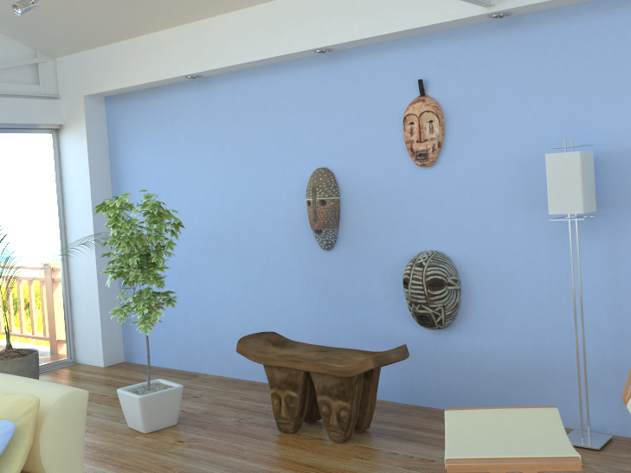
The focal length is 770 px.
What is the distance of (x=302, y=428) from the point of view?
4403 millimetres

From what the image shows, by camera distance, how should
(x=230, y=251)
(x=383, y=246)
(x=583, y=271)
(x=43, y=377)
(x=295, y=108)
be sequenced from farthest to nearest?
(x=43, y=377) > (x=230, y=251) > (x=295, y=108) > (x=383, y=246) > (x=583, y=271)

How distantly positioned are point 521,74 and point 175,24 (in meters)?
2.57

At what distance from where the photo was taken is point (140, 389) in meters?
4.68

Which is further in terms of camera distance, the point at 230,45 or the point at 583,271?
the point at 230,45

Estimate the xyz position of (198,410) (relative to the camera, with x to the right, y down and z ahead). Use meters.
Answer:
(-0.73, 1.09, 4.92)

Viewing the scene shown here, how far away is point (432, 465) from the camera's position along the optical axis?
3.70 metres

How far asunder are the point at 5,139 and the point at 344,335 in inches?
126

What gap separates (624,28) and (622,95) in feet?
1.06

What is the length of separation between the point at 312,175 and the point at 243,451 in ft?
5.82

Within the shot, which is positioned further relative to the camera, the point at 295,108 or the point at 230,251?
the point at 230,251

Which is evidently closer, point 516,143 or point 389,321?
point 516,143

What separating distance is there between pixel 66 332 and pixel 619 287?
4.57m

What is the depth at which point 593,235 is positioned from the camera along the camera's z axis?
3.87m

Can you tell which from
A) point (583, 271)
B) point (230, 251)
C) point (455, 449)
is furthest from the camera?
point (230, 251)

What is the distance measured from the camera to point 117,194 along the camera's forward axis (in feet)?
20.8

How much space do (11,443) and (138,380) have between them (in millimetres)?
2961

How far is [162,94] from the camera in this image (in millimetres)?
5876

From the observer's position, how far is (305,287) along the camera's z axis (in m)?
5.14

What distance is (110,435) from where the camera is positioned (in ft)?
14.9

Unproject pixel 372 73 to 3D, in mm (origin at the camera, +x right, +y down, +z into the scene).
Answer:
(348, -997, 4627)

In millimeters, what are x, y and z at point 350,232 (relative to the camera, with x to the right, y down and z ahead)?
(220, -28, 4858)

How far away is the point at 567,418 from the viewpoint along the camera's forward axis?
13.3 feet
